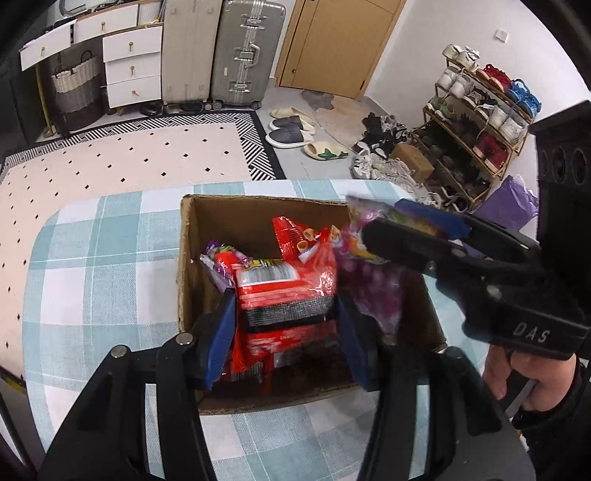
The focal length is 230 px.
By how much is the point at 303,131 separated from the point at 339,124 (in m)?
0.418

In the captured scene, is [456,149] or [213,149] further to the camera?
[456,149]

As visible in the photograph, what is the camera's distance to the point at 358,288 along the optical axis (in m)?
0.132

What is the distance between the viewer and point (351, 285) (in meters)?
0.132

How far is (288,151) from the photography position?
43.85 inches

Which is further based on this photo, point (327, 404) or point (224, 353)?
point (327, 404)

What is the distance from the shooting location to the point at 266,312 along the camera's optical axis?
109mm

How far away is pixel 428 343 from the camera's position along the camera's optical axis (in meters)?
0.165

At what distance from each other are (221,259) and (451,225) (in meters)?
0.160

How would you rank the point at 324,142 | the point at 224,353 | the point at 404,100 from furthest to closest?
the point at 404,100 → the point at 324,142 → the point at 224,353

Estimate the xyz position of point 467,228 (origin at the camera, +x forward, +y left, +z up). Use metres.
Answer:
(0.125, -0.117, 0.007)

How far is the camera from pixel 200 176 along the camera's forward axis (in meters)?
0.878

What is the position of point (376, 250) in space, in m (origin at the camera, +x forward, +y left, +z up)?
(0.112, -0.041, -0.005)

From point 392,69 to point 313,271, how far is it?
2341 mm

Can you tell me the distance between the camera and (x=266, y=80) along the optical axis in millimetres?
1148

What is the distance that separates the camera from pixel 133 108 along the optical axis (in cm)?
103.1

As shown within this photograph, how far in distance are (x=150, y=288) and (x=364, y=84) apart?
7.954 feet

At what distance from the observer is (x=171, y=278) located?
0.224 m

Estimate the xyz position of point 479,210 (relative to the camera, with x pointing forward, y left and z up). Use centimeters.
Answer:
(103.8, -108.9, 16.5)

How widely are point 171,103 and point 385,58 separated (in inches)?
75.82

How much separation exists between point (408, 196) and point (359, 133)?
1262 mm

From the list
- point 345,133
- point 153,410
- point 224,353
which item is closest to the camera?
point 224,353

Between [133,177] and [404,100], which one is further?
[404,100]
